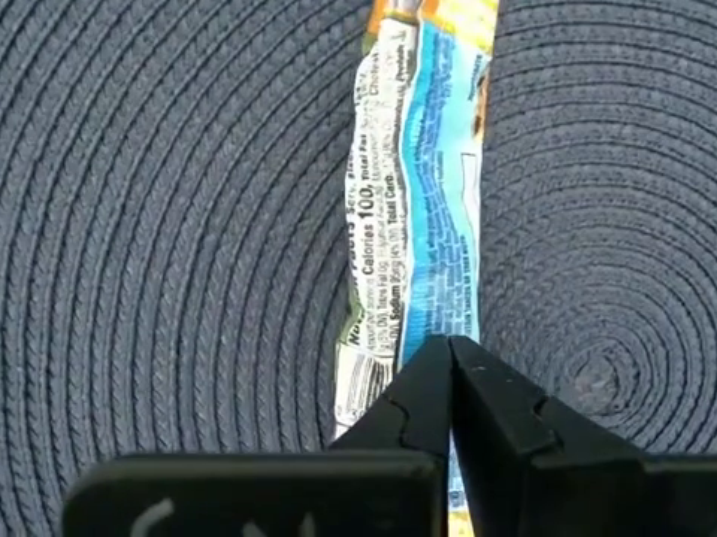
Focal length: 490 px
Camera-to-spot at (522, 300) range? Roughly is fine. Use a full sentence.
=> Measured from the camera, the spot at (522, 300) is 0.13 m away.
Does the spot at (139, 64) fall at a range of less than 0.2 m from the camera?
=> yes
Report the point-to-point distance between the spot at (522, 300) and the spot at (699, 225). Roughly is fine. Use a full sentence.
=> As the crow flies, the spot at (522, 300) to the spot at (699, 225) is 0.05 m.
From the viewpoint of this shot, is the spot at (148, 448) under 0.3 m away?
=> yes
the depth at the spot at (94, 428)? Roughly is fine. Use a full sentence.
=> The image puts the spot at (94, 428) at a depth of 0.13 m.
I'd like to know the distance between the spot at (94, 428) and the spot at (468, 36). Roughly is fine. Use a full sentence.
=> The distance of the spot at (94, 428) from the spot at (468, 36) is about 0.13 m.
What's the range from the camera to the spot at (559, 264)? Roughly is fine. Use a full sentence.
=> The camera is separated from the spot at (559, 264) by 0.12 m.
